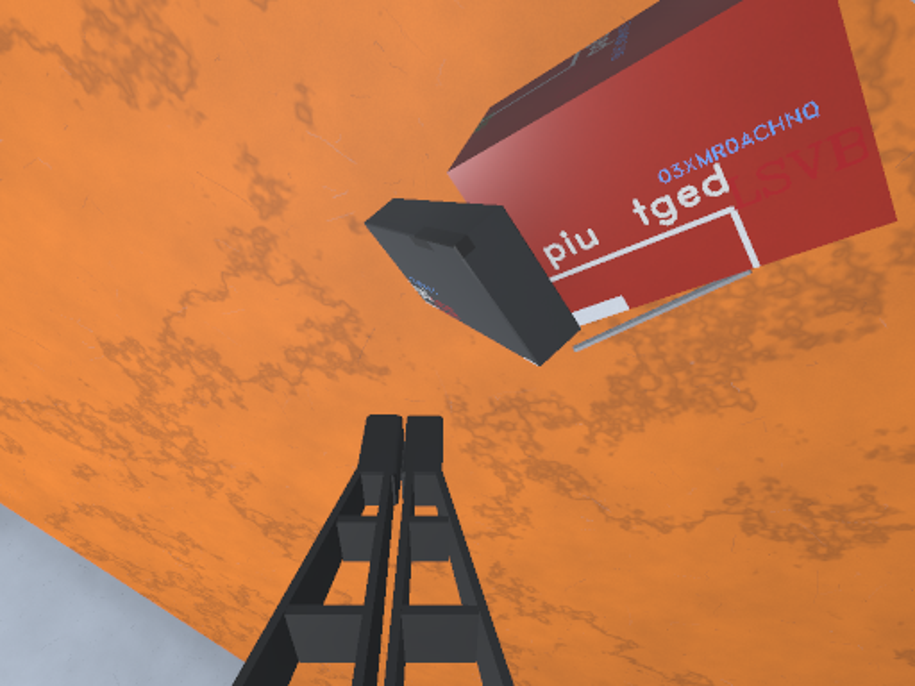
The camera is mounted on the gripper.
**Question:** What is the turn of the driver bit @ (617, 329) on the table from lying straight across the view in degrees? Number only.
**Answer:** 44

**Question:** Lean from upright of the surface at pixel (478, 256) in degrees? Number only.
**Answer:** 45

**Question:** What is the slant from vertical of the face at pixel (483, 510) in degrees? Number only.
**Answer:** 90

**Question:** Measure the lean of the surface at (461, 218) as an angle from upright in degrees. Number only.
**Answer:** 0

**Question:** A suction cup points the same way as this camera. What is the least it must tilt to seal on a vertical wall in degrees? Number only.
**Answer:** 46

